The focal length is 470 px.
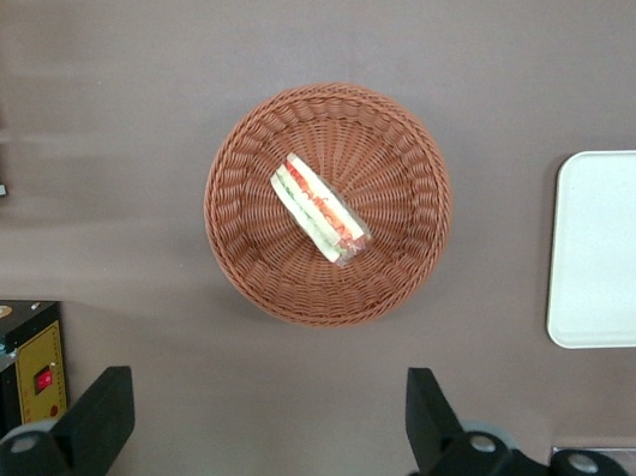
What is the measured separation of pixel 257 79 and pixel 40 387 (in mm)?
471

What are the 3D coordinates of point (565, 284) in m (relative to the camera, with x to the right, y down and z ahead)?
(0.332, 0.063, 0.631)

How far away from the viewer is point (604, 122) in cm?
58.9

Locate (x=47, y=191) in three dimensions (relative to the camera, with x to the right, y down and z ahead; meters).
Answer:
(-0.355, -0.061, 0.598)

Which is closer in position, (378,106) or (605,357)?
(378,106)

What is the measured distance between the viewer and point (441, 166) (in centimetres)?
53.9

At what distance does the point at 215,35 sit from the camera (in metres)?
0.56

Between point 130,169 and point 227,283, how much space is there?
7.69 inches

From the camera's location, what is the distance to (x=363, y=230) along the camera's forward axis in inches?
19.43

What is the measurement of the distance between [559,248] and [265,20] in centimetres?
47.8

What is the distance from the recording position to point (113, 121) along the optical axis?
58.1cm

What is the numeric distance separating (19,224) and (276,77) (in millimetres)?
392

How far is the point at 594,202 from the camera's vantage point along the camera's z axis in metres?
0.61

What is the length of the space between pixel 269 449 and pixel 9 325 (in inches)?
15.06

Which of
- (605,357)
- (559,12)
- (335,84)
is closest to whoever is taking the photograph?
(335,84)

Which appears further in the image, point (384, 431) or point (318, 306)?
point (384, 431)

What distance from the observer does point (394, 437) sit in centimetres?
67.7

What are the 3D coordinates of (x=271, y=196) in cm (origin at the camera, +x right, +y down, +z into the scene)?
(-5.9, -5.3, 58.9)

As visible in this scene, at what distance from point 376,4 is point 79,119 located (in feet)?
1.30

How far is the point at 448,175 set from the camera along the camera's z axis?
54.3cm

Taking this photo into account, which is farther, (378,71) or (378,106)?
(378,71)

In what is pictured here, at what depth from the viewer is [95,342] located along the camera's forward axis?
2.108 ft

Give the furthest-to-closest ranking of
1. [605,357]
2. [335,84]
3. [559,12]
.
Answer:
[605,357]
[559,12]
[335,84]
